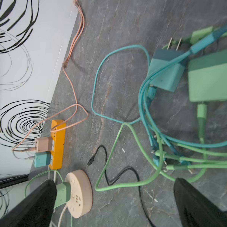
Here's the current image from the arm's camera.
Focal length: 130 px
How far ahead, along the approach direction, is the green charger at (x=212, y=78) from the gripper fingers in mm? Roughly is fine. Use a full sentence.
The forward distance from the fingertips along the gripper's pointing direction to the green charger at (x=212, y=78) is 65 millimetres.
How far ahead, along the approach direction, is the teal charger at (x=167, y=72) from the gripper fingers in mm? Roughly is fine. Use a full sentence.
The forward distance from the fingertips along the gripper's pointing direction to the teal charger at (x=167, y=72) is 104 millimetres.
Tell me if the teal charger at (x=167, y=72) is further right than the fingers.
Yes.
